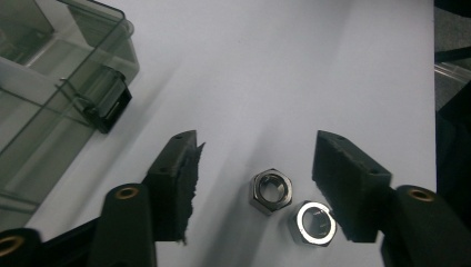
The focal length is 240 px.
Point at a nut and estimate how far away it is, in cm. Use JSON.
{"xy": [272, 177], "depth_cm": 13.0}
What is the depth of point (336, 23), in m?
0.209
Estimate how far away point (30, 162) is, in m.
0.099
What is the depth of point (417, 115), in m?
0.177
